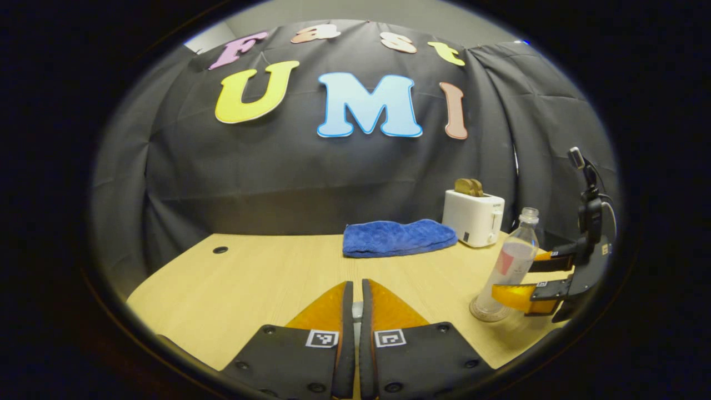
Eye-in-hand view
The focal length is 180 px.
Check whether the distance from the camera to the spot at pixel 302,93 exceeds 0.8 meters. Write 1 for yes and 0 for no.
Answer:
0
Please tell me the depth of the spot at pixel 313,178 as seen from the camera. I need it in meters.
Answer:
0.567
Say the depth of the spot at pixel 420,259. I need it in meters.
Answer:
0.431
What's the camera's distance to the spot at pixel 243,219 (meters)?
Answer:
0.569
At what distance from the camera does the spot at pixel 250,246 appear (meters)?
Answer:
0.511
